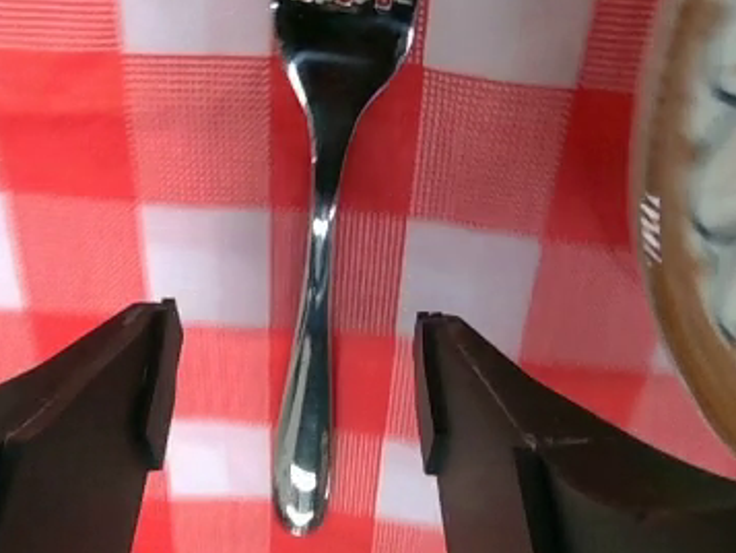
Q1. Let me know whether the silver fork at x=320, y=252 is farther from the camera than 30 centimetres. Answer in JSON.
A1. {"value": false}

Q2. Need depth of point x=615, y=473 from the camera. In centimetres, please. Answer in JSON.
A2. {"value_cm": 7.8}

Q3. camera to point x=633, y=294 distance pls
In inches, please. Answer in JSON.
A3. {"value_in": 6.9}

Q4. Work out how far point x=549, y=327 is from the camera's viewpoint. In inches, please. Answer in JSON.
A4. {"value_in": 7.2}

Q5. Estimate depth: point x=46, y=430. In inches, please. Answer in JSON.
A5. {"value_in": 3.6}

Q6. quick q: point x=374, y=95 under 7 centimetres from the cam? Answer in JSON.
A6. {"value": false}

